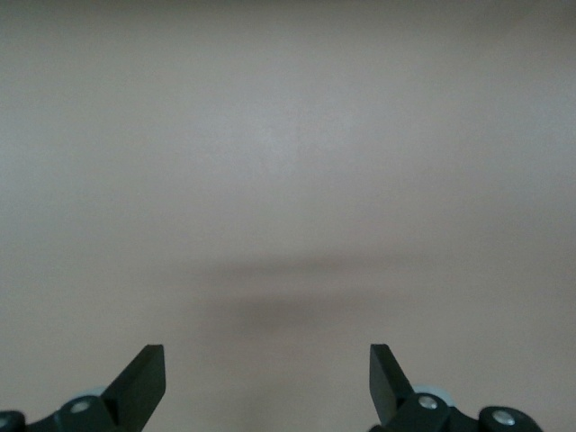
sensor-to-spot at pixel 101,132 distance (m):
0.563
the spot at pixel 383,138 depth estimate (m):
0.576
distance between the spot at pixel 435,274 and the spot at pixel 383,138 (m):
0.251
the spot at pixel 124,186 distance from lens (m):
0.572
